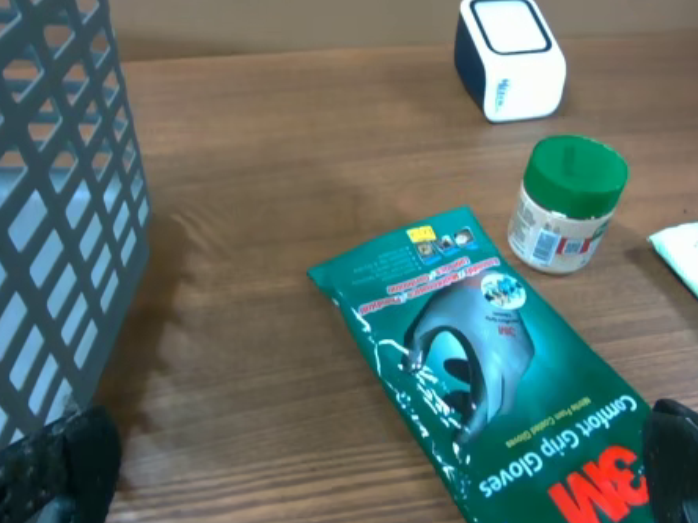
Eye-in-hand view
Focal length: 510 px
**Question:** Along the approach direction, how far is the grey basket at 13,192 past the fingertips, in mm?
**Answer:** Roughly 111 mm.

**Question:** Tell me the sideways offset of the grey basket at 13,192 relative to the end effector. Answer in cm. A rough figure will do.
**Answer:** About 14 cm to the left, I think.

